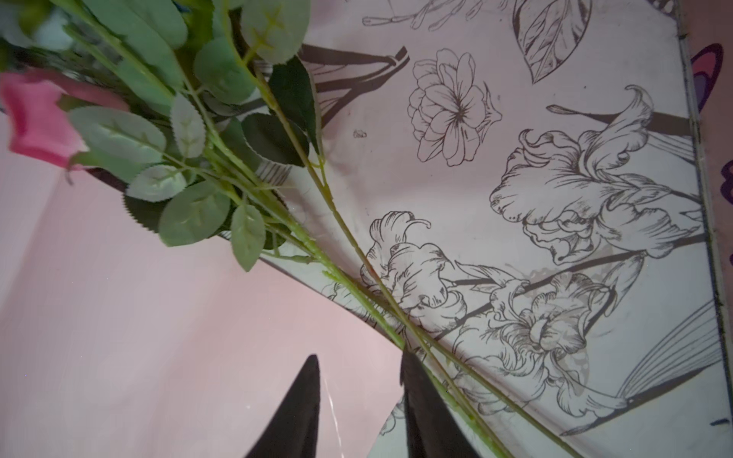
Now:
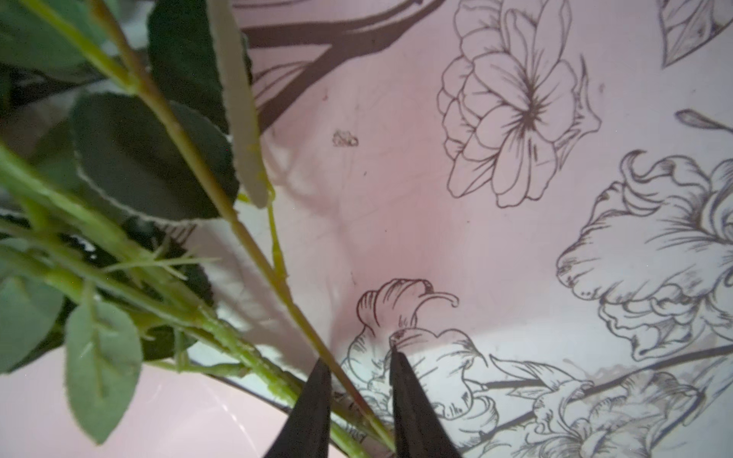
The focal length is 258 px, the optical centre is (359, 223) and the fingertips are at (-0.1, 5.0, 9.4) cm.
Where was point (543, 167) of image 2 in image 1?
[472, 142]
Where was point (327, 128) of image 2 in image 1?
[350, 129]
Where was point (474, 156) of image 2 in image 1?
[431, 138]
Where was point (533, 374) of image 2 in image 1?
[486, 275]
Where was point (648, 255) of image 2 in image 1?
[549, 191]
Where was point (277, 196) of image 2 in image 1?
[325, 163]
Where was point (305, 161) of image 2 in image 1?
[339, 146]
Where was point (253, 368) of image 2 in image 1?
[315, 257]
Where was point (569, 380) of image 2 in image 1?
[511, 279]
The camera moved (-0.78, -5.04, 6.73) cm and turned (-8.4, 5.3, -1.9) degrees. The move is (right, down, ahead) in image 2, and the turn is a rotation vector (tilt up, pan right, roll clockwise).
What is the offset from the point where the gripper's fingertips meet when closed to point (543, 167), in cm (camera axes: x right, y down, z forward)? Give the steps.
In image 1: (472, 142)
Lens distortion: small
Corrected for the turn = (472, 142) rotated by (8.4, -5.3, 1.9) degrees = (453, 106)
Parallax in x = 453 − 543 = -90 px
Pixels from centre = 453 − 359 = 94 px
Depth = (focal length × move right − pixels from centre × move ahead) ÷ parallax = (258 × (-0.78) − 94 × 6.73) ÷ (-90) = (-201.24 − 632.62) ÷ (-90) = -833.86 ÷ (-90) = 9.3 cm
Right of the camera = (x − centre x) × depth ÷ focal length = (543 − 359) × 9.3 ÷ 258 = 6.6 cm
Down from the camera = (y − centre y) × depth ÷ focal length = (167 − 223) × 9.3 ÷ 258 = -2.0 cm
From the fingertips = (right, down, depth) − fingertips = (6.6, -2.0, 9.3) − (-0.1, 5.0, 9.4) = (6.7, -7.0, -0.1) cm
If I closed now, would that point be between the fingertips? no
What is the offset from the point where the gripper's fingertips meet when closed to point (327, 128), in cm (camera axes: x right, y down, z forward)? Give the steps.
In image 1: (350, 129)
Lens distortion: small, but non-square pixels can throw off triangulation
Depth ≈ 8.6 cm
Right of the camera ≈ -1.1 cm
Down from the camera ≈ -2.9 cm
From the fingertips = (right, down, depth) − fingertips = (-1.1, -2.9, 8.6) − (-0.1, 5.0, 9.4) = (-1.0, -7.9, -0.8) cm
If I closed now, would that point be between the fingertips? no
